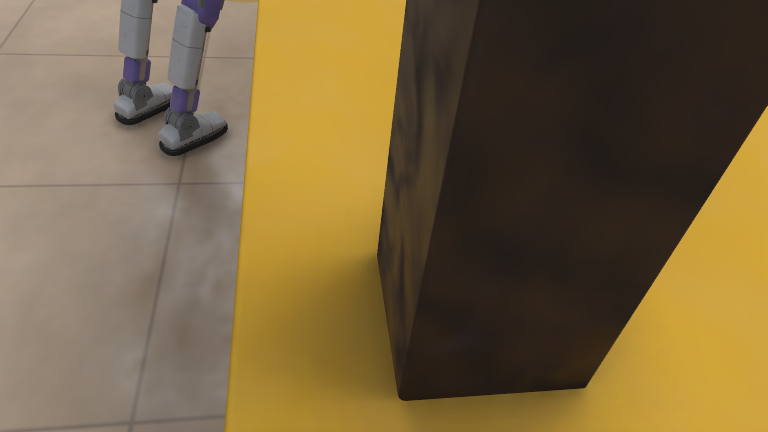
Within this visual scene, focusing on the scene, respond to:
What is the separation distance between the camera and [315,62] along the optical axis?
0.306 metres

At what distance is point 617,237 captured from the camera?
0.129 metres

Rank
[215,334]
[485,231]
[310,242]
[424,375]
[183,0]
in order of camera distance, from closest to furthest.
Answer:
[485,231]
[424,375]
[310,242]
[215,334]
[183,0]

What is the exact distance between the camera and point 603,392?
0.584ft

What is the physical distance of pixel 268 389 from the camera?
0.169 m

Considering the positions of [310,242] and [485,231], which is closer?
[485,231]

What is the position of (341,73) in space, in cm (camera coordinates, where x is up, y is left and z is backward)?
(7.4, 2.2, -30.0)

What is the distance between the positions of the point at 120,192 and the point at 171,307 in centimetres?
37.4

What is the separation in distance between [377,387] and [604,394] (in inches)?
2.77

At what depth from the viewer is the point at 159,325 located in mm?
1089

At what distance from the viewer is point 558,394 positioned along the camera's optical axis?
0.176 m

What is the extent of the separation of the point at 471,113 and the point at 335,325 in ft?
0.351

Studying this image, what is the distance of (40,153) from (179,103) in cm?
36.9

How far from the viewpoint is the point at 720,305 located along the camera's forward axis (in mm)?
208

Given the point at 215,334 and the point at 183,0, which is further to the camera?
the point at 183,0

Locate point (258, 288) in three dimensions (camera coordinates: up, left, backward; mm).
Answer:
(-25, 43, -195)

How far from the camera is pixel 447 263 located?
0.420 ft

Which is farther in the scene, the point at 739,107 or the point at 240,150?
the point at 240,150

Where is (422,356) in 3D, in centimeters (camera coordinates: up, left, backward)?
(-3.8, -1.0, -15.4)

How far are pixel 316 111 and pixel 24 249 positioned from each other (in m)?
1.168

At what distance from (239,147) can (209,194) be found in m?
0.189

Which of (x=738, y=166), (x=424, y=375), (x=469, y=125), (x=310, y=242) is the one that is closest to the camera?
(x=469, y=125)

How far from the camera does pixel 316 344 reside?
7.15 inches
